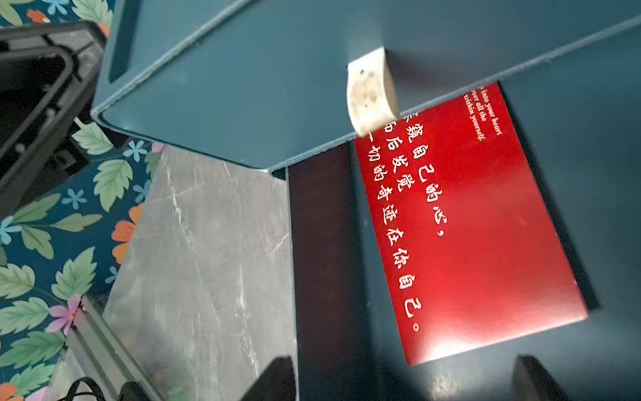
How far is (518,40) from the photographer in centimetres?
11.0

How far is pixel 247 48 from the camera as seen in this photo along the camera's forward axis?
114mm

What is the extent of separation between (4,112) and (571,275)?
0.812 ft

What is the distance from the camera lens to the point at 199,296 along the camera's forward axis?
497 mm

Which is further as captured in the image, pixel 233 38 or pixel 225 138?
pixel 225 138

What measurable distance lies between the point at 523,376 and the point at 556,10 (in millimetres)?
94

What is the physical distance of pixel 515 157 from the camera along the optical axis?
181mm

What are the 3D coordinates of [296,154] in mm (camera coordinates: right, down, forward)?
(-9, -20, 177)

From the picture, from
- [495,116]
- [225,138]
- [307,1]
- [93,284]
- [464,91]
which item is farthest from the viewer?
[93,284]

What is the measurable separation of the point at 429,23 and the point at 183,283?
489 millimetres

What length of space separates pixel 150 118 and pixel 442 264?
0.15 meters

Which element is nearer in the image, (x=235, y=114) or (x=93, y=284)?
(x=235, y=114)

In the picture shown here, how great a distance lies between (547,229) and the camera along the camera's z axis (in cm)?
16.9

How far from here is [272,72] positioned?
12.4 cm

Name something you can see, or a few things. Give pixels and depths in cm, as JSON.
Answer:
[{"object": "red postcard", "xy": [472, 242], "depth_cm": 19.1}]

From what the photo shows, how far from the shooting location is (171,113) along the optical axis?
0.470 feet

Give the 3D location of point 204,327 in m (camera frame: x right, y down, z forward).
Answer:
(-0.126, 0.133, 0.477)

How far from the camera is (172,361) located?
50.8 centimetres
